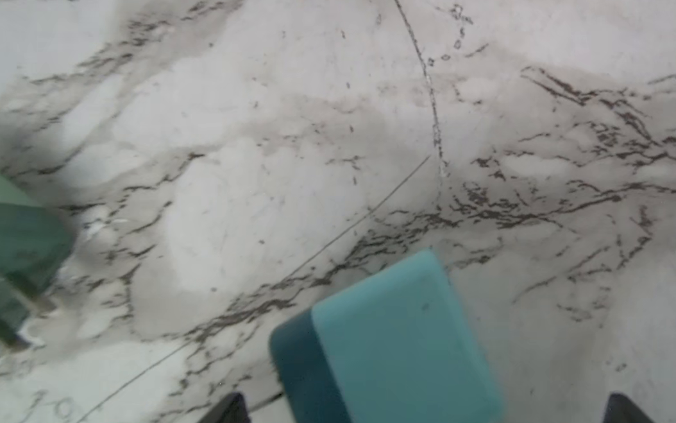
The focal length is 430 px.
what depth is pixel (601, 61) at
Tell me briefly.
Maybe 11.3cm.
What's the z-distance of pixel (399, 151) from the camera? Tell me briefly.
Around 13.0cm.
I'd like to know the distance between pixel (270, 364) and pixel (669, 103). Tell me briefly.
My estimate is 13.7cm.
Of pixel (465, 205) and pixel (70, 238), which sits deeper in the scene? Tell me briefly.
Pixel (70, 238) sits farther back.
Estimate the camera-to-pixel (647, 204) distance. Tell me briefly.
Approximately 10.7cm.
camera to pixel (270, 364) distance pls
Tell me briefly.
13.6cm, roughly.
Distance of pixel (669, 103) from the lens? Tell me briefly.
10.7cm or so.
